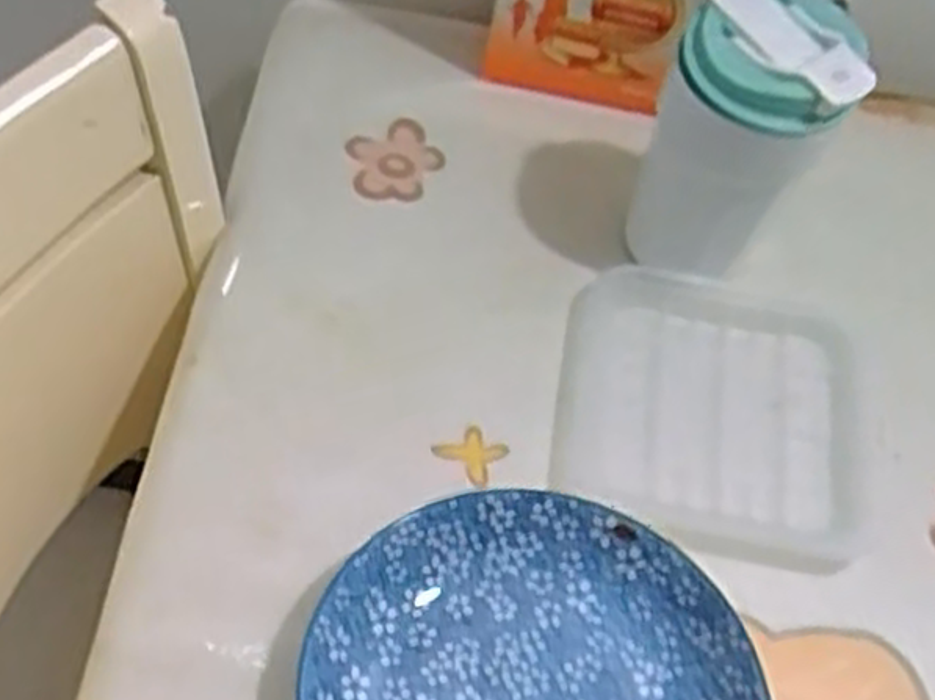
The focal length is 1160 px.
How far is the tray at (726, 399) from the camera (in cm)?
60.2
